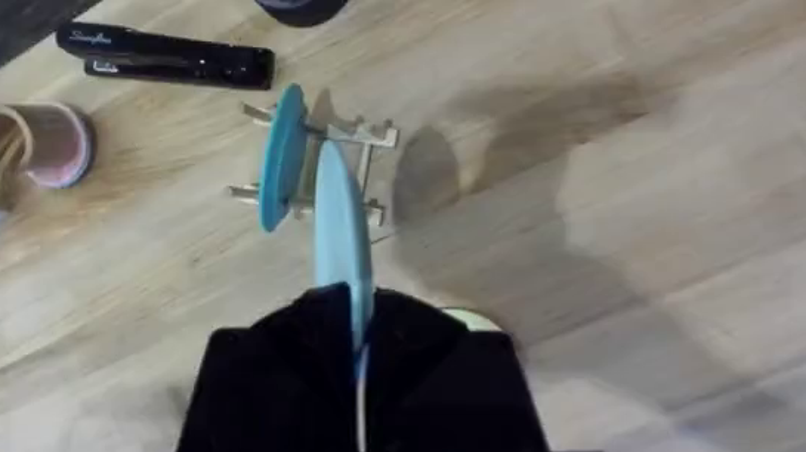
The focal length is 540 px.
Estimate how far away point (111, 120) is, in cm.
51.7
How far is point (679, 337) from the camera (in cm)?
42.6
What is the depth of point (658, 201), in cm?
42.0
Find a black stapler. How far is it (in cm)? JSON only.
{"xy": [129, 53], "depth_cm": 44.9}
